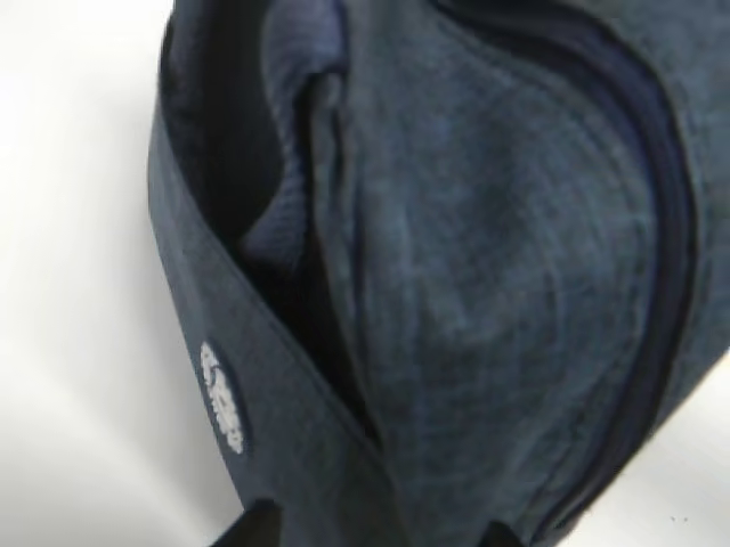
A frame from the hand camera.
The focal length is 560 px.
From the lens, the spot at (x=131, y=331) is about 0.287 m away.
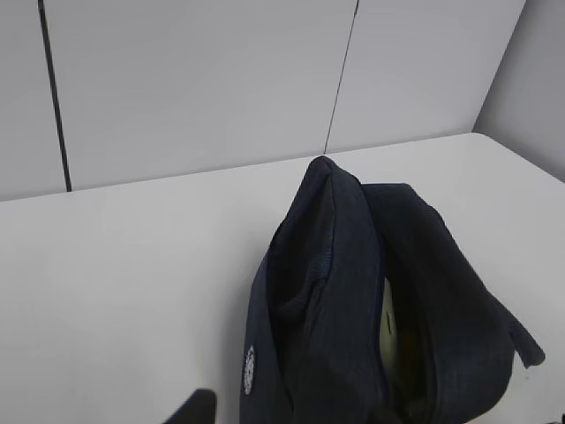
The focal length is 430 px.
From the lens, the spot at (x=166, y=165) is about 0.636 m away.
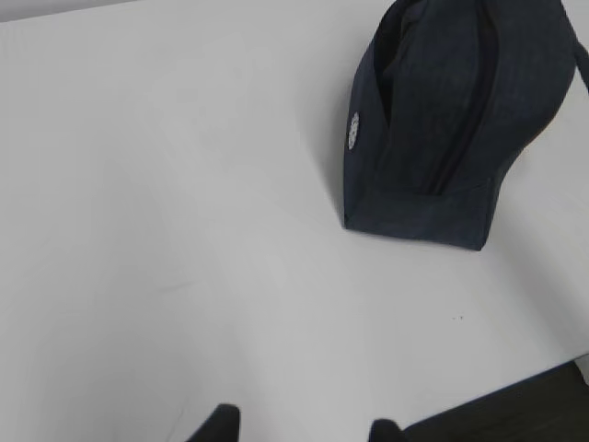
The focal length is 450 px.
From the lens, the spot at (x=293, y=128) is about 0.493 m away.
